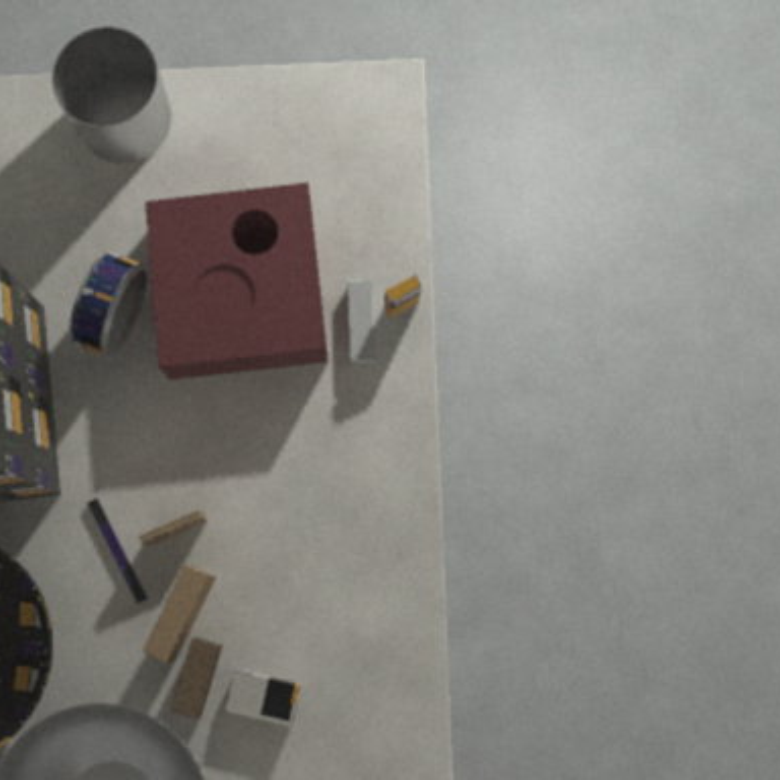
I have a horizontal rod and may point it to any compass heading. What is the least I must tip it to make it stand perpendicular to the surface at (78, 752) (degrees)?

53 deg

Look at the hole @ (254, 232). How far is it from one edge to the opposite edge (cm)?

4.0 cm

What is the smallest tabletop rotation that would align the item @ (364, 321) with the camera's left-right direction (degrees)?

88 deg

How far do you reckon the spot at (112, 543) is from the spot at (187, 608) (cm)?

10.3 cm

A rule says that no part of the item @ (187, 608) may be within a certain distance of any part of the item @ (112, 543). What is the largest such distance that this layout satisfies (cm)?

2.3 cm

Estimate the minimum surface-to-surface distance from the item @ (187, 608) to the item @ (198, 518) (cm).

3.0 cm

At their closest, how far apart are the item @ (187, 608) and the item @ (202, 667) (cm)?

0.7 cm

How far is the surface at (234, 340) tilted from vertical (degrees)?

90 deg

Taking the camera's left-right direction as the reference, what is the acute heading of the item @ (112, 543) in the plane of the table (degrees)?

61 deg

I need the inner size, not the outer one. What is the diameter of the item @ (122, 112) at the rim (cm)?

8.7 cm

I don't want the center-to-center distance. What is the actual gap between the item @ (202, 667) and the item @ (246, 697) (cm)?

1.7 cm

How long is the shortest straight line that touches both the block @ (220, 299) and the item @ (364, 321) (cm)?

1.9 cm

